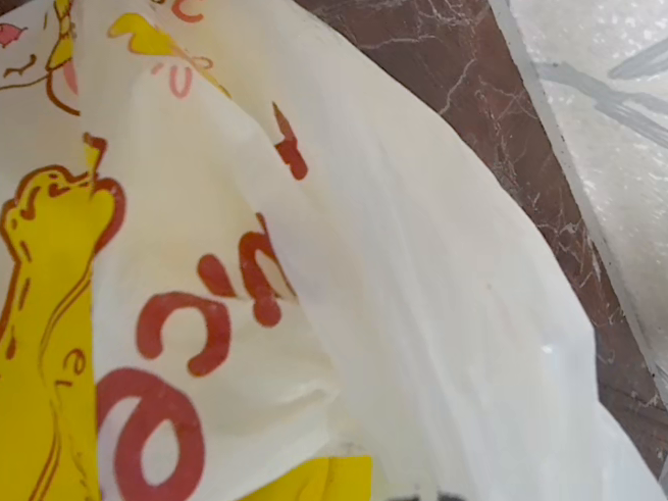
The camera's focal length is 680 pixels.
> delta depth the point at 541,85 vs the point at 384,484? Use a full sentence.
Measured from the camera, the point at 541,85 sits behind the point at 384,484 by 36.9 centimeters.
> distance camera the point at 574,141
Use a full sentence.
The estimated depth of the point at 574,141 from the camera is 53.8 centimeters.
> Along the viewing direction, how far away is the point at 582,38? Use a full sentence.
The point at 582,38 lies at roughly 44.3 centimeters from the camera.
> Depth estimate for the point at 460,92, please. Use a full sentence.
By my estimate, the point at 460,92 is 40.8 centimeters from the camera.
